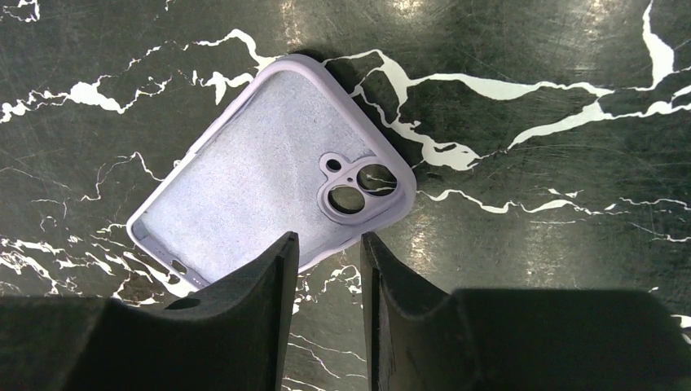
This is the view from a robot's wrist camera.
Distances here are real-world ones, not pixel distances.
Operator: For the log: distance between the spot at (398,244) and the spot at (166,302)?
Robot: 0.184 meters
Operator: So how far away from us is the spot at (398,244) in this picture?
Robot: 0.163 meters
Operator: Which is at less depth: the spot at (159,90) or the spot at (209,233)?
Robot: the spot at (159,90)
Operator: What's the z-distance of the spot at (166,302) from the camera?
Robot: 0.251 meters
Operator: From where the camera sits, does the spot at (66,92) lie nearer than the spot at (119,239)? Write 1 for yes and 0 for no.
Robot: 1
